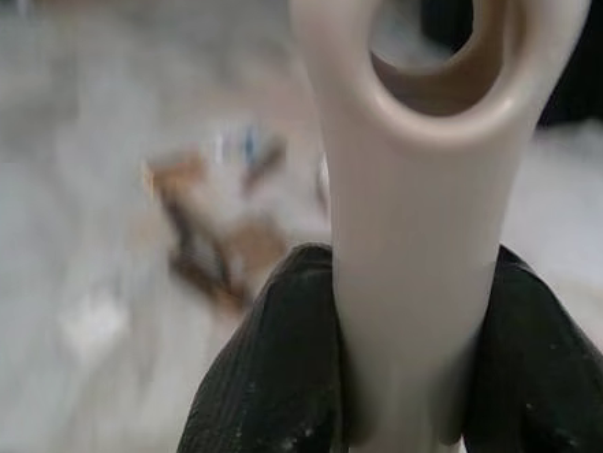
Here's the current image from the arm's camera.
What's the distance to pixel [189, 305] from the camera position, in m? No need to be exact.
From where the picture was taken, pixel [189, 305] is about 1.04 meters away.
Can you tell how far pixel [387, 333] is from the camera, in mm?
Pixel [387, 333] sits 67 millimeters from the camera.
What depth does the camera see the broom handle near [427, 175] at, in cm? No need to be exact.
The broom handle near [427, 175] lies at roughly 6 centimeters from the camera.
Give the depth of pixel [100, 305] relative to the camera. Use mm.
The camera sees pixel [100, 305] at a depth of 1056 millimeters.
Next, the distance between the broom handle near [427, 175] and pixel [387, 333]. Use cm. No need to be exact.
The distance of the broom handle near [427, 175] from pixel [387, 333] is about 2 centimeters.
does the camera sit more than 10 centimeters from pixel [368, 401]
no
